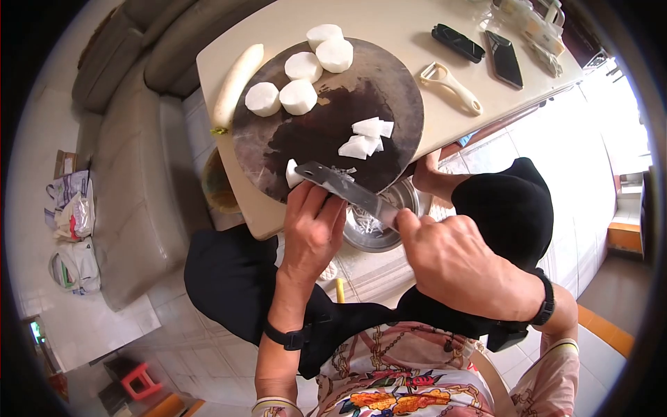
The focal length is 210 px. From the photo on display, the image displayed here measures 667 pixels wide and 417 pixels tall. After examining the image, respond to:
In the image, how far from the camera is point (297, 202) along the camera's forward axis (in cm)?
25.5

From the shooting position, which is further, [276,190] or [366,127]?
[276,190]

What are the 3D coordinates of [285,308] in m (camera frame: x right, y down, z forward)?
(-0.064, 0.121, 0.271)

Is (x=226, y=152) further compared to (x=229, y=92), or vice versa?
(x=226, y=152)

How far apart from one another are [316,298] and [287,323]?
6.12 inches

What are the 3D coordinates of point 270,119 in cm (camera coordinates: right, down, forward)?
(-9.7, -15.9, 30.4)

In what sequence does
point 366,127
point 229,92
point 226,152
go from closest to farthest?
point 366,127 → point 229,92 → point 226,152

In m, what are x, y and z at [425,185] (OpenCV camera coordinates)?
(0.262, -0.098, 0.556)

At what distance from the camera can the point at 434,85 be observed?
285mm

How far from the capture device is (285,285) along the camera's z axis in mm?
272

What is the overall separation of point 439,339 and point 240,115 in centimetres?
50.6

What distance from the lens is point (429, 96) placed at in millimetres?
296

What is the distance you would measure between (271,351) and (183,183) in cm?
82.8

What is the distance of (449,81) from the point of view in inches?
10.41

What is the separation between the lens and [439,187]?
0.501 m

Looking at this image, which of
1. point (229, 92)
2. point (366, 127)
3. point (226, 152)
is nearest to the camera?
point (366, 127)

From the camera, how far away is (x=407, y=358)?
0.887 ft

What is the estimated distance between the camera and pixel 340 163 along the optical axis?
0.937ft

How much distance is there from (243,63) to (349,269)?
738 mm

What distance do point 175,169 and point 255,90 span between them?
743mm

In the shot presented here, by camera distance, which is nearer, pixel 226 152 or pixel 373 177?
pixel 373 177

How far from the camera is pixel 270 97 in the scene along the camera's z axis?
269 mm

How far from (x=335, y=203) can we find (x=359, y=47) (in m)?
0.273
